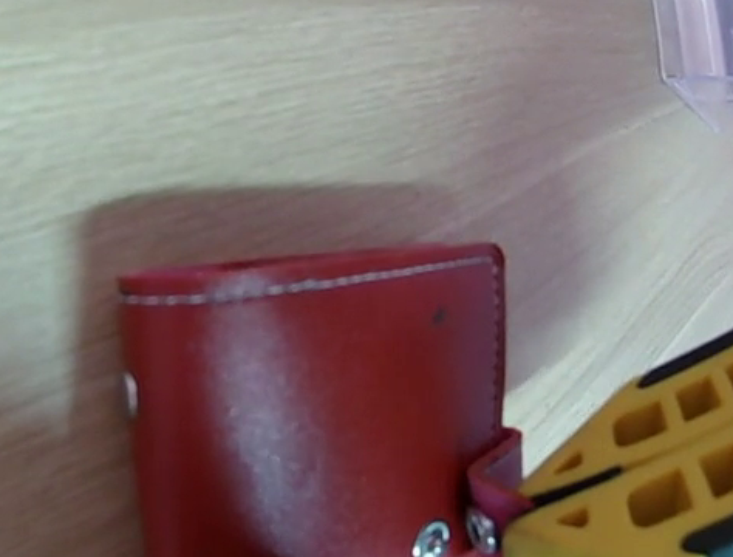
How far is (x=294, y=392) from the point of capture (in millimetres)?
89

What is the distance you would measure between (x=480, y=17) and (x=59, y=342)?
0.120m

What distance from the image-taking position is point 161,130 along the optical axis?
9.1cm

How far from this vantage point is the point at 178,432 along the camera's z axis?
0.260ft

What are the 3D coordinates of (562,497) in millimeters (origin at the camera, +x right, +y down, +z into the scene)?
(34, 36, 102)

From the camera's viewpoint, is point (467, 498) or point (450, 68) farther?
point (450, 68)

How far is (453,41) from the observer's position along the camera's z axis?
140 millimetres

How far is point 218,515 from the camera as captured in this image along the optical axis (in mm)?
83

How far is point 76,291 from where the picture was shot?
8.3 cm

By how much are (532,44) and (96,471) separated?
148 millimetres

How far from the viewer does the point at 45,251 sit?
79 mm

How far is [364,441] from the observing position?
0.099 meters

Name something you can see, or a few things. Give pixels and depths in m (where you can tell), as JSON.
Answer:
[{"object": "clear plastic case", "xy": [702, 6]}, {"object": "dark red card holder", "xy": [308, 409], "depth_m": 0.091}]

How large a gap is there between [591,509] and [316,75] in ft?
0.285

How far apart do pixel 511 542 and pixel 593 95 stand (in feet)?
0.470

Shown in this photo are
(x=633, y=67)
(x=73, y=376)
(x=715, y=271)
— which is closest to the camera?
(x=73, y=376)

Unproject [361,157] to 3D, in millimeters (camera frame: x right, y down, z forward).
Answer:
(-1, -22, 120)

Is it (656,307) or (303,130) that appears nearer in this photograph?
(303,130)
